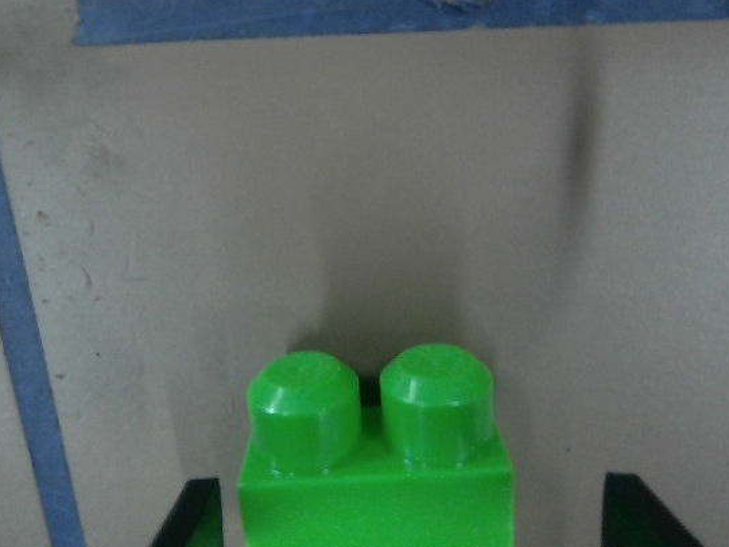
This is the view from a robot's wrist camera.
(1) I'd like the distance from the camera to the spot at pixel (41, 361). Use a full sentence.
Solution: The spot at pixel (41, 361) appears at a camera distance of 165 mm.
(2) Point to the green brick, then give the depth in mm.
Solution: (376, 508), 145 mm
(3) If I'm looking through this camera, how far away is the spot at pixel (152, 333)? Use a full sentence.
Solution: Looking through the camera, the spot at pixel (152, 333) is about 162 mm away.
